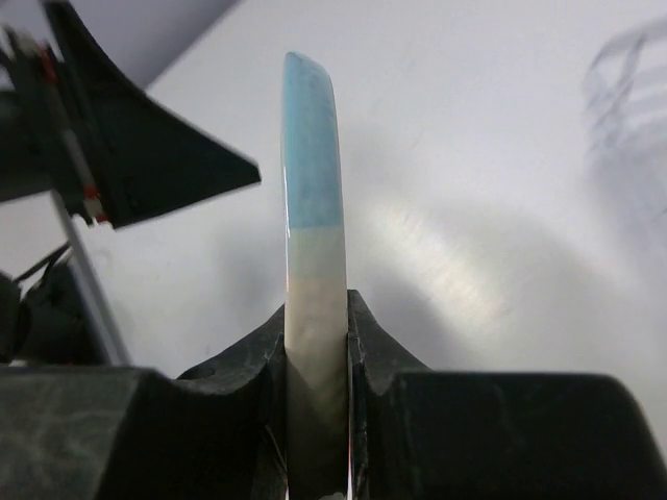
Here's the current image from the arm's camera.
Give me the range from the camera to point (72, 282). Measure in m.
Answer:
roughly 0.493 m
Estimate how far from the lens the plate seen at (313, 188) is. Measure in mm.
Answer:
roughly 107 mm
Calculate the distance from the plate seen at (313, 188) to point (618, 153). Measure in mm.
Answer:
roughly 320 mm
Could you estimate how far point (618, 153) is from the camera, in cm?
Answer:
roughly 32.3 cm
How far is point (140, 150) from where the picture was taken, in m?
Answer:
roughly 0.197 m
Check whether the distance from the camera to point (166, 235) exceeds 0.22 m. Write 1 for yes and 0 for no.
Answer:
1
